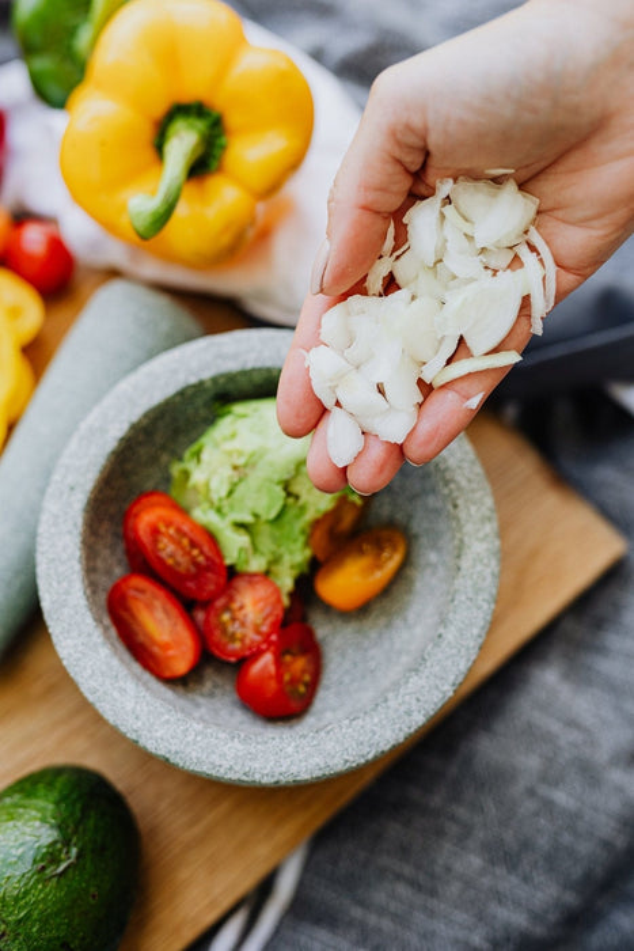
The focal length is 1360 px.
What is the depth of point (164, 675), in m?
0.441
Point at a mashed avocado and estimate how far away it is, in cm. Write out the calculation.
Location: (253, 491)
Endpoints: (217, 413), (293, 586)
Span in the image = √((293 − 217)² + (586 − 413)²) = 189 px
True span ≈ 6.2 cm
Distance from the camera = focal length × true span ÷ span in the image = 1360 × 6.2 ÷ 189 = 44.6 cm
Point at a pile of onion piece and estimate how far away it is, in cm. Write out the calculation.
Location: (431, 309)
Endpoints: (327, 447), (528, 194)
Span in the image = √((528 − 327)² + (447 − 194)²) = 323 px
True span ≈ 9.9 cm
Distance from the camera = focal length × true span ÷ span in the image = 1360 × 9.9 ÷ 323 = 41.7 cm
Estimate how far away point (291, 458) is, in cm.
44.2
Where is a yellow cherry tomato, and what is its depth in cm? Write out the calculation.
Location: (361, 568)
Endpoints: (322, 599), (402, 533)
Span in the image = √((402 − 322)² + (599 − 533)²) = 104 px
True span ≈ 3.5 cm
Distance from the camera = focal length × true span ÷ span in the image = 1360 × 3.5 ÷ 104 = 45.8 cm
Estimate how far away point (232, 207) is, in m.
0.482
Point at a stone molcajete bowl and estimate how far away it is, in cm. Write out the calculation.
Location: (356, 647)
Endpoints: (54, 476), (458, 684)
Span in the image = √((458 − 54)² + (684 − 476)²) = 454 px
True span ≈ 14.7 cm
Distance from the camera = focal length × true span ÷ span in the image = 1360 × 14.7 ÷ 454 = 44.0 cm
